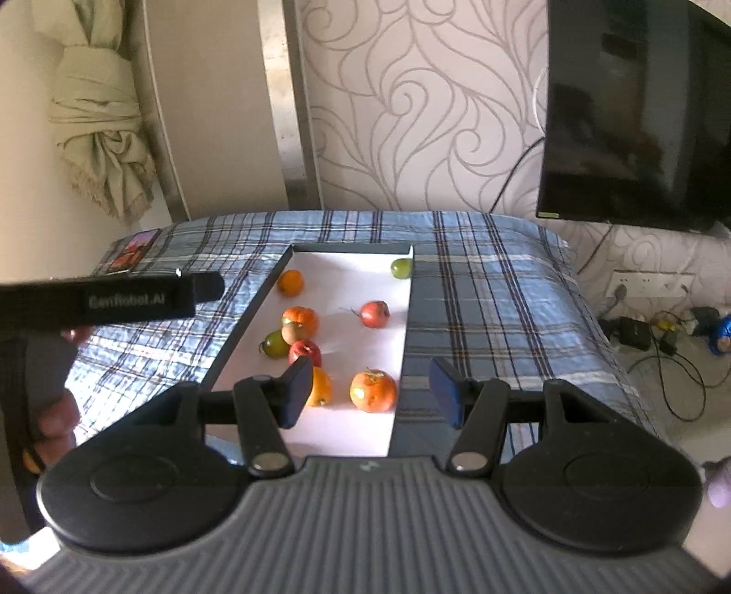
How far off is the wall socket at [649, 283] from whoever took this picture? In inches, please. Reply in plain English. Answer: The z-distance from the camera to the wall socket at [649, 283] is 28.0 inches.
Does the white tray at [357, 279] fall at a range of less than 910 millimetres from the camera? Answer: Yes
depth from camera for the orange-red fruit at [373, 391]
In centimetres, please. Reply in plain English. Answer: In this image, the depth of the orange-red fruit at [373, 391] is roughly 26.5 centimetres.
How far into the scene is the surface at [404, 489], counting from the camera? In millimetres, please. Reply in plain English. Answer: The surface at [404, 489] appears at a camera distance of 49 millimetres.
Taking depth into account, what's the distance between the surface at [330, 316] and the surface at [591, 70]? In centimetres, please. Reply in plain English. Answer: From the surface at [330, 316] to the surface at [591, 70] it is 58.3 centimetres.
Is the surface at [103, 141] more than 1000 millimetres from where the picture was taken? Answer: No
